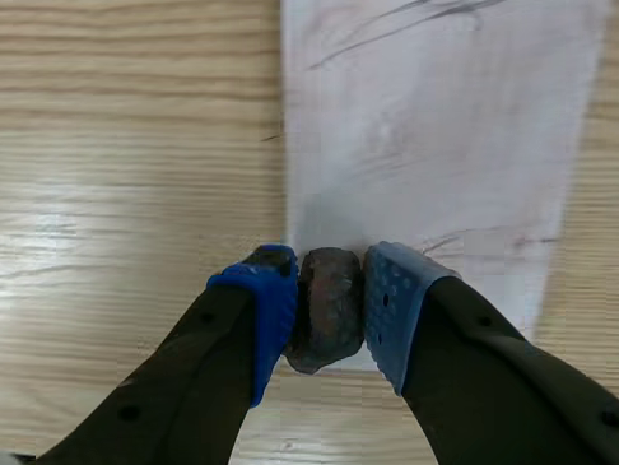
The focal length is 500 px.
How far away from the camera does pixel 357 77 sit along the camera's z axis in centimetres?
9.8

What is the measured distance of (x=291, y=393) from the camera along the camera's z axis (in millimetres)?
149

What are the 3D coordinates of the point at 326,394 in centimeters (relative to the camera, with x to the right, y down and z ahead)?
(0.5, 4.9, 14.8)

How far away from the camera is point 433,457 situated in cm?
15.6

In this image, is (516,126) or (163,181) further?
(163,181)

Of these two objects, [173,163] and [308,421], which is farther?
[308,421]

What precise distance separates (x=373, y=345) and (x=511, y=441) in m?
0.048

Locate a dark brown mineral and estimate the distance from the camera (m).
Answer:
(327, 320), 0.125 m

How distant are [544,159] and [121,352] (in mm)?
124

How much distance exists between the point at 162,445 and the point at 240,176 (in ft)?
0.227

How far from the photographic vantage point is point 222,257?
0.429 feet

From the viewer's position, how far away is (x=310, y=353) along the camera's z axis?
13.0 centimetres

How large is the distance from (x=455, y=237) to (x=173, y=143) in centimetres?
6.8

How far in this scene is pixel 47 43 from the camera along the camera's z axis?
0.113m

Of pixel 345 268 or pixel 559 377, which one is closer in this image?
pixel 559 377

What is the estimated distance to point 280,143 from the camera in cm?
11.8

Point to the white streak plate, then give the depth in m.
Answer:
[447, 116], 0.100 m

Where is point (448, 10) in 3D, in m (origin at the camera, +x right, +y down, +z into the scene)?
(0.025, -0.039, 0.093)

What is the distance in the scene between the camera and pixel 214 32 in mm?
110
